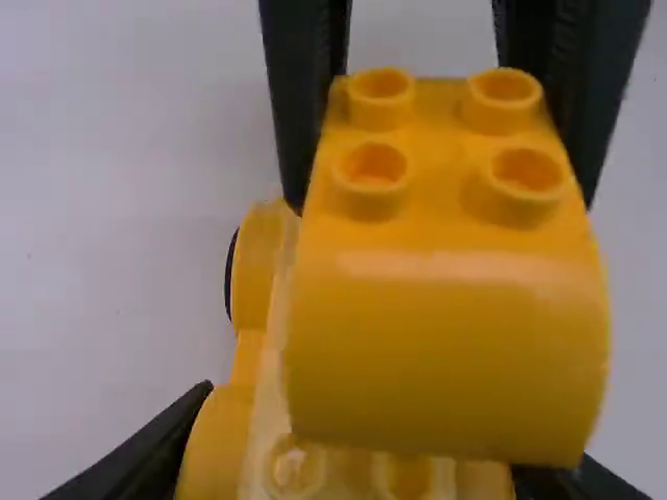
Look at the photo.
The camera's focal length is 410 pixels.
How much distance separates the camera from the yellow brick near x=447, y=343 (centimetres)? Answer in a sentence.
The yellow brick near x=447, y=343 sits 4.0 cm from the camera.

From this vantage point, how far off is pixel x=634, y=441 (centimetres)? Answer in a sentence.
The distance from the camera to pixel x=634, y=441 is 10.2 cm.

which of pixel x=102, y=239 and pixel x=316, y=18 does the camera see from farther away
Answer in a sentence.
Of pixel x=102, y=239 and pixel x=316, y=18, the one with the larger depth is pixel x=102, y=239.

